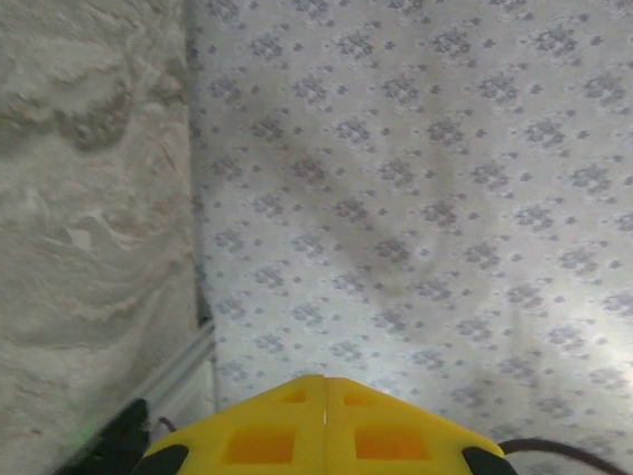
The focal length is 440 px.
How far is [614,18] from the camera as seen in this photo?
0.58m

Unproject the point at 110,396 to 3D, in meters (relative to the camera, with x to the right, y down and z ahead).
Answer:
(-0.227, 0.175, 0.478)

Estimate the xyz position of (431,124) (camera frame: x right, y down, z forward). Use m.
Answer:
(0.165, -0.161, 0.630)

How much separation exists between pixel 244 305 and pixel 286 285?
7.9 centimetres

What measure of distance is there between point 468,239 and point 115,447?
53.5 centimetres

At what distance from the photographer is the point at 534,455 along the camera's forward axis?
2.445ft

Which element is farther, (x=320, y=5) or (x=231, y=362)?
(x=231, y=362)

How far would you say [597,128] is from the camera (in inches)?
24.11

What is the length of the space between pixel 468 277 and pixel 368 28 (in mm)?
394

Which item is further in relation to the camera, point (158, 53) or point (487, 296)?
point (487, 296)

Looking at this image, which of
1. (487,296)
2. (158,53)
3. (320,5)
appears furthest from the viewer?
(487,296)

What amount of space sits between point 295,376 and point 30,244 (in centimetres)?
49.0

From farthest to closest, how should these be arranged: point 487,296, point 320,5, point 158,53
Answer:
point 487,296 > point 320,5 > point 158,53

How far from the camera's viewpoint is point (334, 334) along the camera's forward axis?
0.72 m

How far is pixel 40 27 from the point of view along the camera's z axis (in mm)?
352

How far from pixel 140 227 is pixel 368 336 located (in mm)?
392

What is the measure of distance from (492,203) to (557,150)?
0.11 metres

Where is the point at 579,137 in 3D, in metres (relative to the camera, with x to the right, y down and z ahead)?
(0.371, -0.141, 0.618)

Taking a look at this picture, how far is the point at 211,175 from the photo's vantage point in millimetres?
677

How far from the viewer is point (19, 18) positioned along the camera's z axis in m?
0.33

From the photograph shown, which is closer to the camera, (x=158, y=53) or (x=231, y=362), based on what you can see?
(x=158, y=53)

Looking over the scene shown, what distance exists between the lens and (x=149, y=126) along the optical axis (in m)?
0.52

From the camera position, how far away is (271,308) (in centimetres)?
71.3
